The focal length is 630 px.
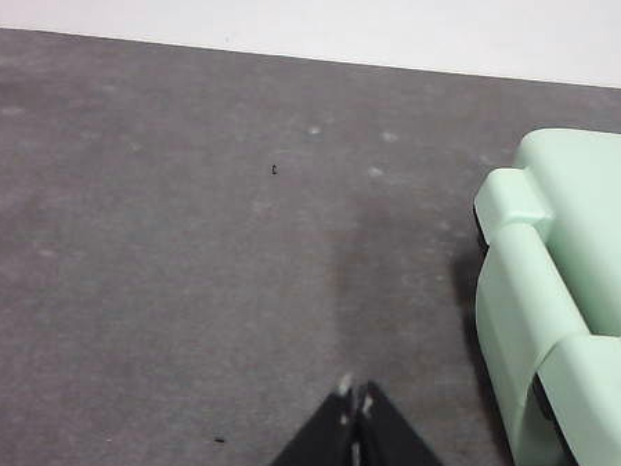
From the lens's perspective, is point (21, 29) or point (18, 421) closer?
point (18, 421)

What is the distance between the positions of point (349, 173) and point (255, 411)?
0.775 ft

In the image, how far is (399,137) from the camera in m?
0.530

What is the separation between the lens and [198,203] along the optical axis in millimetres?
408

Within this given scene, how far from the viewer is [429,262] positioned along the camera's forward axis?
37.1 centimetres

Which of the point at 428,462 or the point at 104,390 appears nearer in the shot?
the point at 428,462

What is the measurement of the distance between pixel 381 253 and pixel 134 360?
0.511 ft

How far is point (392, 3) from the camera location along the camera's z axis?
65.7cm

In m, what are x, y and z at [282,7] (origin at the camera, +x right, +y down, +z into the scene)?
(-0.028, -0.232, 0.661)

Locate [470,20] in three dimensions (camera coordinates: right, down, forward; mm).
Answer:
(170, -226, 666)

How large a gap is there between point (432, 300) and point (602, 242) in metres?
0.116

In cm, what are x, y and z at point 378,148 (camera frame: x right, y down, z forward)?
(5.5, -6.8, 50.7)

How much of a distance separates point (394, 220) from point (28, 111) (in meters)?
0.303

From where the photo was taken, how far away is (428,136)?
21.17 inches

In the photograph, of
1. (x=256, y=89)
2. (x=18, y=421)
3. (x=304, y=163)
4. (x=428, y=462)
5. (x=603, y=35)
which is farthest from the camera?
(x=603, y=35)

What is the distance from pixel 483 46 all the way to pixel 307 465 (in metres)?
0.666

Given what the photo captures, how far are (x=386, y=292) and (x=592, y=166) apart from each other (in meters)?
0.123

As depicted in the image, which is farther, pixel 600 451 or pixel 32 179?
pixel 32 179

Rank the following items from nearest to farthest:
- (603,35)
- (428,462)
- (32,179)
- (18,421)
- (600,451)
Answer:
(428,462) → (600,451) → (18,421) → (32,179) → (603,35)

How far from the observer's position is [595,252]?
0.236 meters

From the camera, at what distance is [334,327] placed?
0.316m

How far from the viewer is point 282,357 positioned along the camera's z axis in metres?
0.295

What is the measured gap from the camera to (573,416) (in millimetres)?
186
